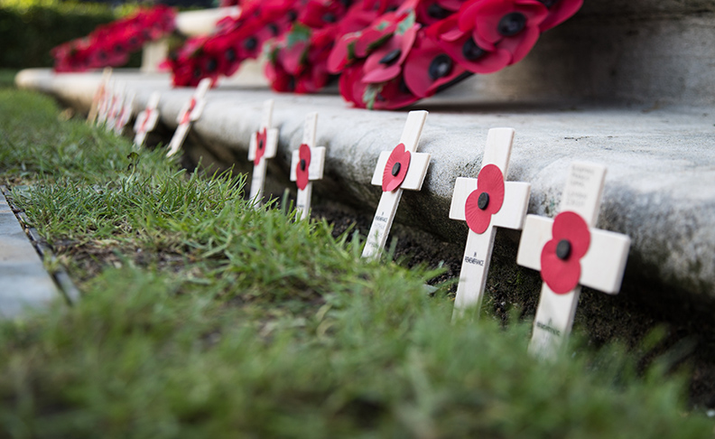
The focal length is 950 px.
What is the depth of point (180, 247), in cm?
68.0
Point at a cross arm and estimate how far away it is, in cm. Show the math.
Location: (591, 263)
Opposite edges: (521, 237), (625, 266)
Size in pixels = sqrt((625 - 521)**2 + (266 - 237)**2) = 108 px
Real size ~ 6.5 cm
Depth = focal length * real size / size in pixels = 950 * 6.5 / 108 = 57.2 cm
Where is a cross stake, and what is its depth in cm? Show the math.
Location: (571, 256)
Opposite edges: (547, 358), (592, 164)
Size in pixels = sqrt((592 - 547)**2 + (358 - 164)**2) = 199 px
Real size ~ 12.4 cm
Depth = focal length * real size / size in pixels = 950 * 12.4 / 199 = 59.2 cm
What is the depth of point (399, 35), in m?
1.001
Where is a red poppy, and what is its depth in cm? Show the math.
Location: (468, 47)
Opposite edges: (428, 27), (504, 67)
Size in pixels = sqrt((504 - 428)**2 + (67 - 27)**2) = 86 px
Real size ~ 8.7 cm
Depth = focal length * real size / size in pixels = 950 * 8.7 / 86 = 96.1 cm
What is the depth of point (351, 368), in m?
0.520
